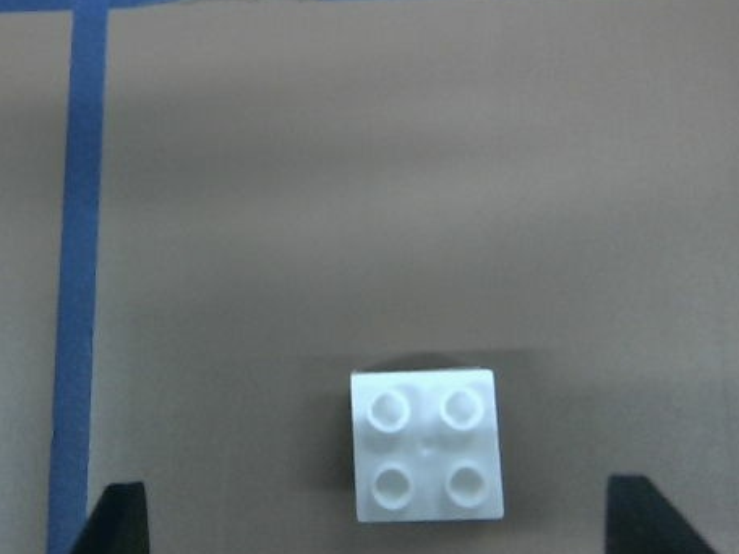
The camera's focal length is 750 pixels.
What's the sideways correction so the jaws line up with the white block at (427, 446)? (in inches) 0.5 to the right
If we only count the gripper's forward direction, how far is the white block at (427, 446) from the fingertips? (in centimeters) 0.7
